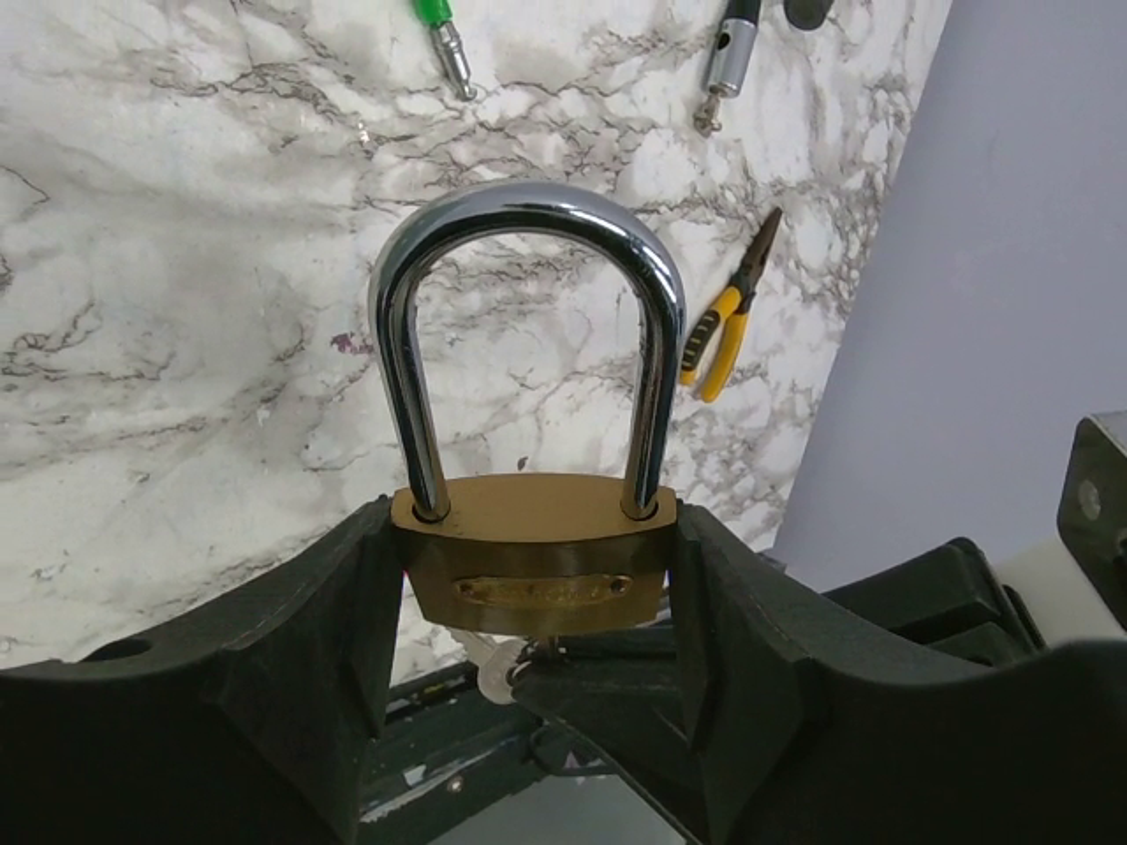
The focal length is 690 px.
What's the range from the camera to the brass padlock at <525, 553>? Report lengths in millimetres. Answer: 130mm
The brass padlock at <525, 553> less wide than 110mm? Answer: Yep
